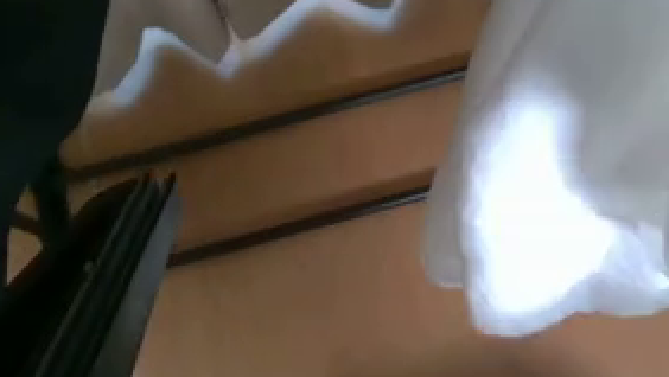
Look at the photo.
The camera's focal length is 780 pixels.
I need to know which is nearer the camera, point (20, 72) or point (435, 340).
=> Point (20, 72)
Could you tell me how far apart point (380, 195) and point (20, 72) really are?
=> Approx. 0.72 metres
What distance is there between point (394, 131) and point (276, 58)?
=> Approx. 0.22 metres
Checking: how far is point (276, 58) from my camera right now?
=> Approx. 1.20 metres
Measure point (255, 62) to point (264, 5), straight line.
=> Approx. 0.09 metres
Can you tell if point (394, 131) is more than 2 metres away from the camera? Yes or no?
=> No
